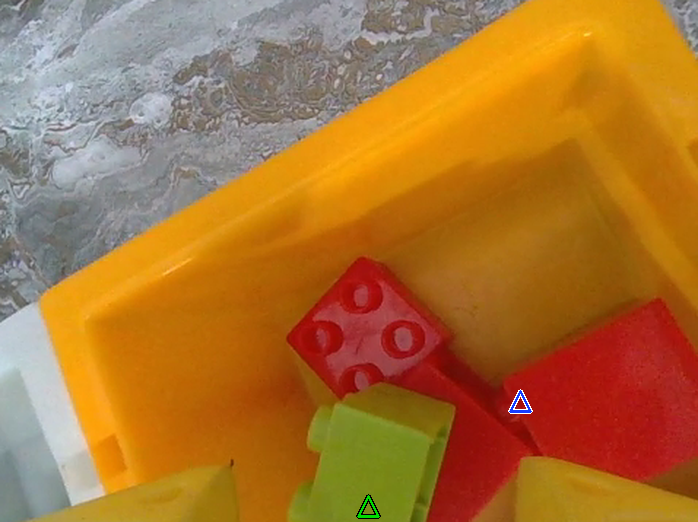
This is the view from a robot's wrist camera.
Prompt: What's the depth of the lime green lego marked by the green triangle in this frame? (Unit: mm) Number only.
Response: 101

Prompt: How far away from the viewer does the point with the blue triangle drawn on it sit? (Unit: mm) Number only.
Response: 124

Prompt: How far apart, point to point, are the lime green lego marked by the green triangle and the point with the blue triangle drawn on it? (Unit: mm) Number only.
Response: 43

